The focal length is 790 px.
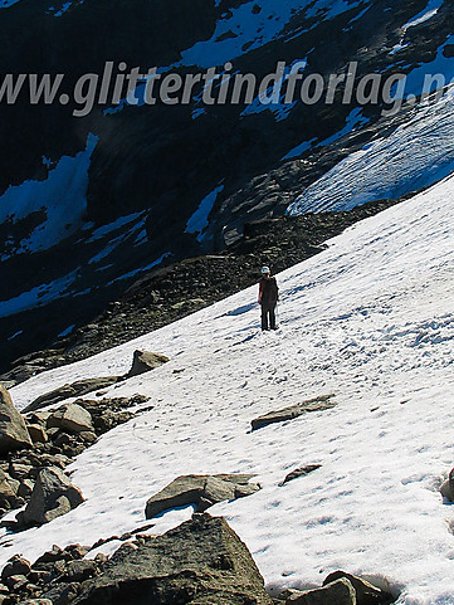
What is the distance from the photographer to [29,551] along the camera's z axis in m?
8.35

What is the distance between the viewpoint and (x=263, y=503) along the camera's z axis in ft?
24.7

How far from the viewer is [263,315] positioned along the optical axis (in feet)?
61.7

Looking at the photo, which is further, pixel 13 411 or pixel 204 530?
pixel 13 411

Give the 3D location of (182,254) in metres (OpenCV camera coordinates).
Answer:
(-2.94, -3.20, 52.85)

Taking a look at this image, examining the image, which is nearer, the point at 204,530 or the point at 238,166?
the point at 204,530

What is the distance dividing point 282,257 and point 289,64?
42.2 metres

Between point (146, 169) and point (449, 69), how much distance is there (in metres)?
28.5

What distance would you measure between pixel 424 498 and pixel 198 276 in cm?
2789

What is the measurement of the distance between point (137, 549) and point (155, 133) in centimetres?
7045

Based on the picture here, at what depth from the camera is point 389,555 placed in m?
5.33

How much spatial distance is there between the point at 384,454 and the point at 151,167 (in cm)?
6525

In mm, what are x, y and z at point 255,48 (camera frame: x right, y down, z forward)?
(2839, -24956, 77347)

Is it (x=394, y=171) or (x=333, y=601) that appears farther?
(x=394, y=171)

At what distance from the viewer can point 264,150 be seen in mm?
62207

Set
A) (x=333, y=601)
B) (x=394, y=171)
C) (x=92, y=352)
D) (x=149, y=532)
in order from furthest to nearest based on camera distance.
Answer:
(x=394, y=171), (x=92, y=352), (x=149, y=532), (x=333, y=601)

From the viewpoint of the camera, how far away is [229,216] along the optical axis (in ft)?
169

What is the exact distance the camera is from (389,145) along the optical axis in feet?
157

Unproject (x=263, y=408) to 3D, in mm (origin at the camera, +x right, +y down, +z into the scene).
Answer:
(569, 1645, 12388)

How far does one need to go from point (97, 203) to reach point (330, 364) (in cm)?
6287

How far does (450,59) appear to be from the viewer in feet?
183

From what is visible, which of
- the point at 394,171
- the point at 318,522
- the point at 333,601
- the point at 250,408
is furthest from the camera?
the point at 394,171

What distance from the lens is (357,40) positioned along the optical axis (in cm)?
6789
